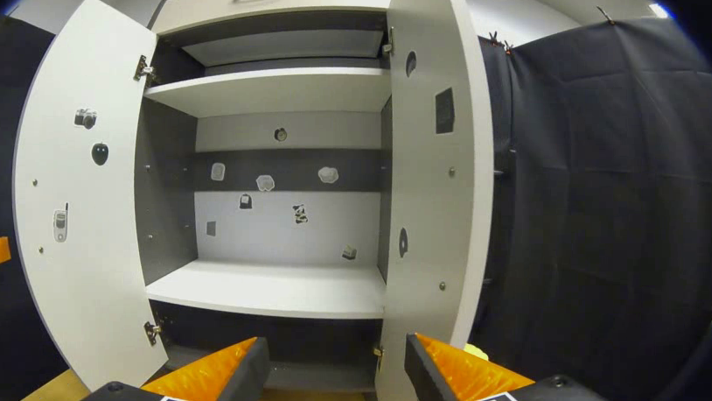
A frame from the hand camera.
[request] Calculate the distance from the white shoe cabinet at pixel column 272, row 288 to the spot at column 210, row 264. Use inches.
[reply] 9.2 inches
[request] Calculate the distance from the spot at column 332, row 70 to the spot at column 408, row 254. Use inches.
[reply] 14.1 inches
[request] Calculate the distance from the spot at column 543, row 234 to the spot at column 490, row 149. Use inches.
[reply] 36.4 inches
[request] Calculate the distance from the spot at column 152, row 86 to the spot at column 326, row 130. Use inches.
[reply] 17.1 inches
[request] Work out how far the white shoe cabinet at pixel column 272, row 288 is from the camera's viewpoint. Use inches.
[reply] 20.0 inches
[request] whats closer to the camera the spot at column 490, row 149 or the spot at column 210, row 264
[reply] The spot at column 490, row 149
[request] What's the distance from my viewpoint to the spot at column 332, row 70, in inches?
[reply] 17.0 inches
